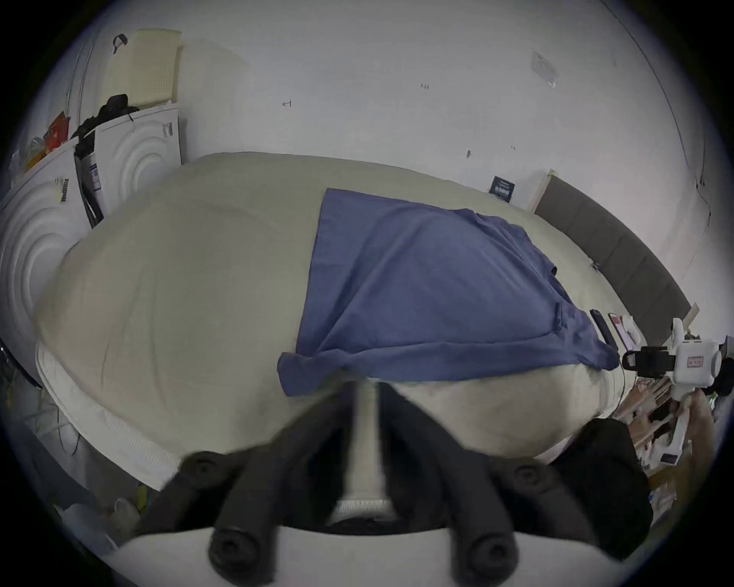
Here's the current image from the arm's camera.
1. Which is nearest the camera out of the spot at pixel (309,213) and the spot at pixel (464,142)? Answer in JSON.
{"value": "spot at pixel (309,213)"}
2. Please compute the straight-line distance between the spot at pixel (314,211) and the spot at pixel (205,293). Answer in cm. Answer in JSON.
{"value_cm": 27.3}
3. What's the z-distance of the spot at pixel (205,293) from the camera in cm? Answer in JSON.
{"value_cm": 22.8}
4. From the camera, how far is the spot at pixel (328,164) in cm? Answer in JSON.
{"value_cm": 76.0}
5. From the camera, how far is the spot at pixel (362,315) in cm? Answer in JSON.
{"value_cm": 24.8}
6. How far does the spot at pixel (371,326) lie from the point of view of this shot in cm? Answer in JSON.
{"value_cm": 24.1}
